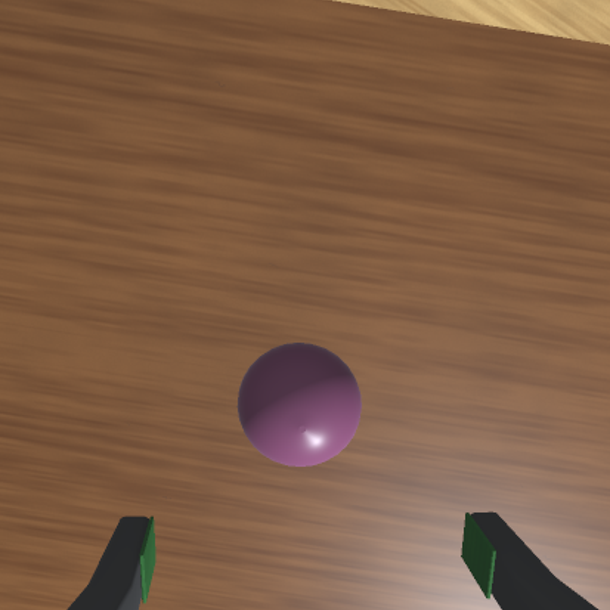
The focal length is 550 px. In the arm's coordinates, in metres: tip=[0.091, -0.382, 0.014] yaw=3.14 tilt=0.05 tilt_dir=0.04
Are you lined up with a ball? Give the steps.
Ball: pixel (299, 405)
Where the gripper would land: (297, 432)
Gap right in the picture ~ 0.000 m
Gap up in the picture ~ 0.011 m
Picture right, in the arm's axes = (cos(yaw), sin(yaw)) = (cos(3.14), sin(3.14)) = (-1.000, 0.002)
Picture up, in the arm's axes = (-sin(yaw), cos(yaw)) = (-0.002, -1.000)
Move = gap right * picture right + gap up * picture up = 0.000 * (-1.000, 0.002) + 0.011 * (-0.002, -1.000) = (0.000, -0.011) m
Target = tip + move = (0.091, -0.382) + (0.000, -0.011) = (0.091, -0.393) m
Distance to move = sqrt(0.000**2 + (-0.011)**2) = 0.011 m
Lined up (within 0.02 m)? 0.011 < 0.02, so yes
